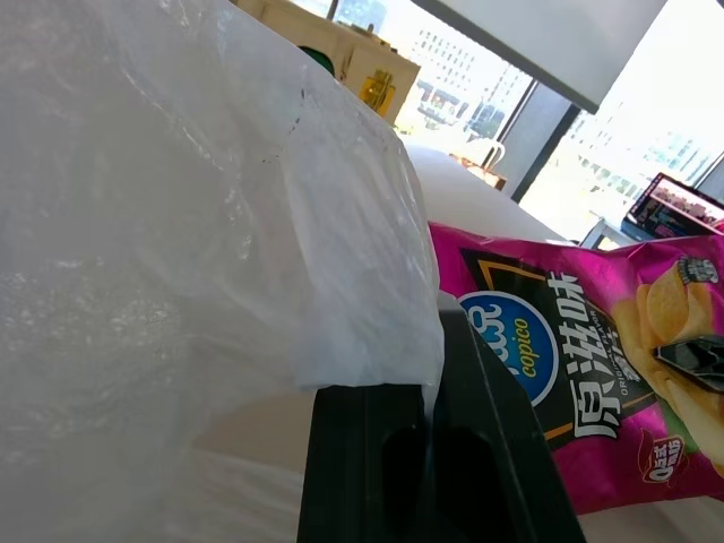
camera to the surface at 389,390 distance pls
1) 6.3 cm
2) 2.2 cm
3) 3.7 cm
1)
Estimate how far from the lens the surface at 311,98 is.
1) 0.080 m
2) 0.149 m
1)
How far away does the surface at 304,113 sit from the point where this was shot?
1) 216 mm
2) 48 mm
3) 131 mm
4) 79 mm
4)
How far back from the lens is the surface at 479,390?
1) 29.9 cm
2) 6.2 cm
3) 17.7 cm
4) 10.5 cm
2)
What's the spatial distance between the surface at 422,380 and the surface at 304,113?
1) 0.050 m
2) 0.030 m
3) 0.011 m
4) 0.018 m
1)
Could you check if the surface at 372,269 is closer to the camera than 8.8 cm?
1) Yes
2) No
1)
